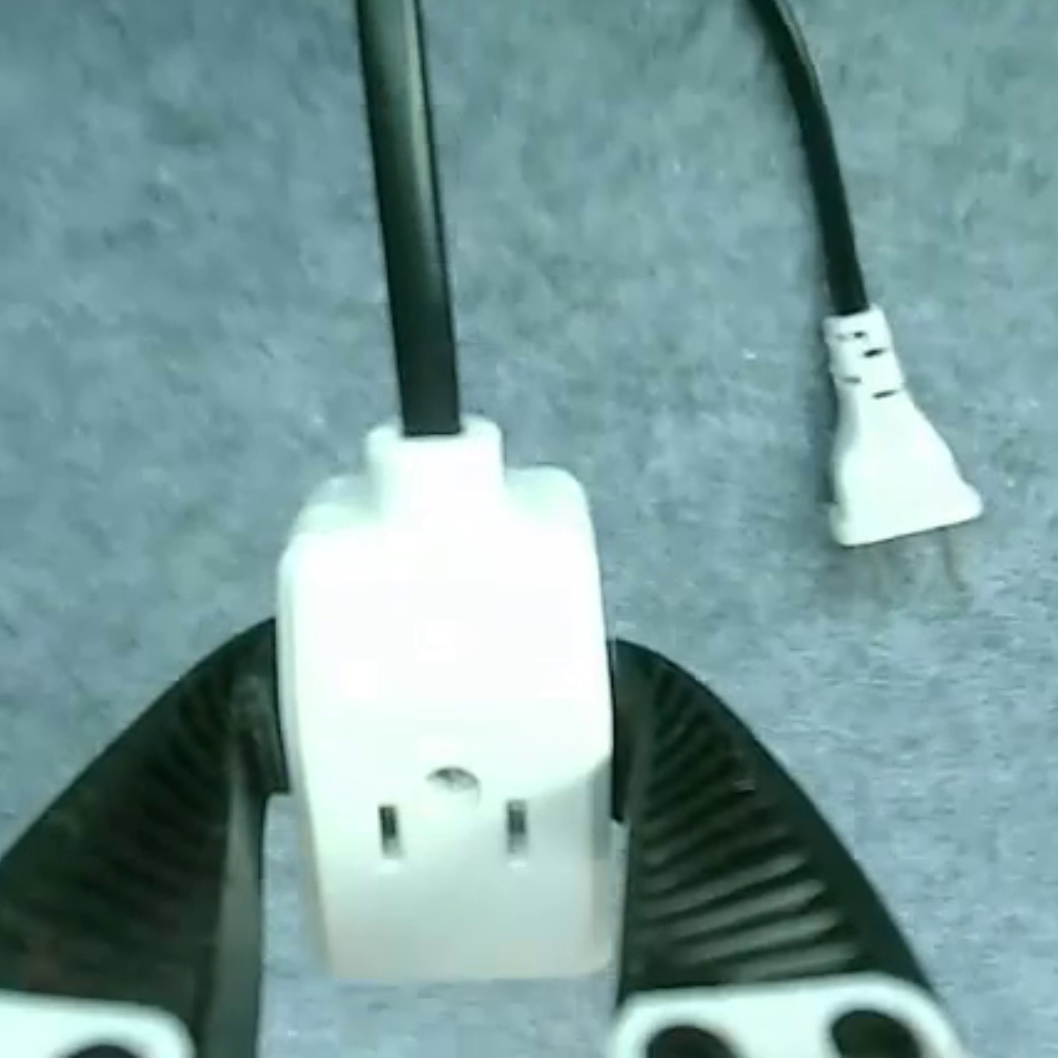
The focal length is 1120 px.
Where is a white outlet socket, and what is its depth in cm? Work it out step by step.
Location: (445, 709)
Edges: (433, 437), (456, 983)
Size in pixels = √((456 − 433)² + (983 − 437)²) = 546 px
Actual size ≈ 5.8 cm
Distance = focal length × actual size / size in pixels = 1120 × 5.8 / 546 = 11.9 cm
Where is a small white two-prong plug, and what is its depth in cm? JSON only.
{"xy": [892, 448], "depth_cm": 19.4}
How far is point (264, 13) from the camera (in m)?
0.169
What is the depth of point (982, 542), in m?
0.205
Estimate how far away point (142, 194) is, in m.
0.180
